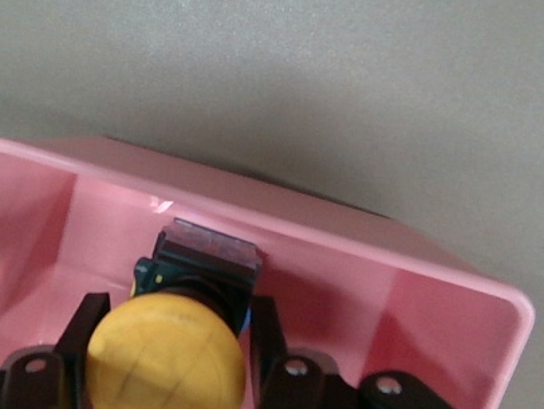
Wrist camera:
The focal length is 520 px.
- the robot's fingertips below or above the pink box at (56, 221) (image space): below
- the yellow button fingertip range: 4.4 cm
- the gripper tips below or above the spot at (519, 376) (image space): above
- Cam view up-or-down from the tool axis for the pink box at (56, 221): up
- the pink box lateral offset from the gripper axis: 4.8 cm to the left
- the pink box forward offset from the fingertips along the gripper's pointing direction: 3.1 cm
